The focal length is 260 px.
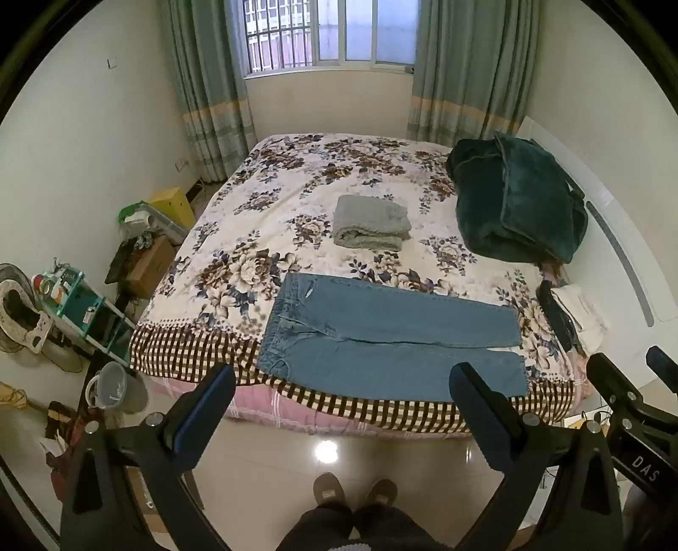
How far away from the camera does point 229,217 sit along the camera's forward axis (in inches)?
45.00

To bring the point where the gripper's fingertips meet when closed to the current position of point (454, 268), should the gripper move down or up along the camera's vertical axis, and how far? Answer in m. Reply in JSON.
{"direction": "up", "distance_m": 0.103}

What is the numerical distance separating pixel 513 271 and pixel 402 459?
3.131 ft

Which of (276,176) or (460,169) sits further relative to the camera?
(276,176)

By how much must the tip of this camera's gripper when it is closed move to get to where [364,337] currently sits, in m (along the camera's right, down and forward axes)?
(0.075, 0.121, 0.650)

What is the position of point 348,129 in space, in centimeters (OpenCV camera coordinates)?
(7.1, -122.9, 178.0)

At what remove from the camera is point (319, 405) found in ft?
2.17

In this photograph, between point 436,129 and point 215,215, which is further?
point 436,129

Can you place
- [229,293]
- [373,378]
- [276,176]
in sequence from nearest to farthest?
[373,378] < [229,293] < [276,176]

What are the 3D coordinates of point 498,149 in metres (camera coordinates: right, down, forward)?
(0.781, -0.672, 0.974)

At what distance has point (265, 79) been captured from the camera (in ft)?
4.81

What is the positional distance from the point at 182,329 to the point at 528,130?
234.2cm

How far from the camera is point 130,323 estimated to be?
1.13 metres

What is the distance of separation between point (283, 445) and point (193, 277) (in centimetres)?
82.2

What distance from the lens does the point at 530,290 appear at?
2.922 ft

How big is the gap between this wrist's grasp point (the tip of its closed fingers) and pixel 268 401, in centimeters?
65.4

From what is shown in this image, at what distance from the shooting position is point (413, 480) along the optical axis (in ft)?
2.87

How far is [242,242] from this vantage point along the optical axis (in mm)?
1034

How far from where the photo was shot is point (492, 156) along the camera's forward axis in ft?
3.20

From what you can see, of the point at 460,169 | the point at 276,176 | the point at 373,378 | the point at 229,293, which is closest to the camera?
the point at 373,378

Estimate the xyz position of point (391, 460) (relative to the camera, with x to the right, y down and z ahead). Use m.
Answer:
(0.227, 0.763, 0.941)

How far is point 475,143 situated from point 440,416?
1.30 metres

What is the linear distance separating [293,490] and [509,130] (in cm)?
264.8

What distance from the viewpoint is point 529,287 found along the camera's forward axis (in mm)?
898

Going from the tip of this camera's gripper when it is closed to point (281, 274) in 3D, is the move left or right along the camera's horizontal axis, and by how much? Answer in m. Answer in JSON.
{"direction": "left", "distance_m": 0.211}

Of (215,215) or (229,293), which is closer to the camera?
(229,293)

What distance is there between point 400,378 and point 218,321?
2.023 feet
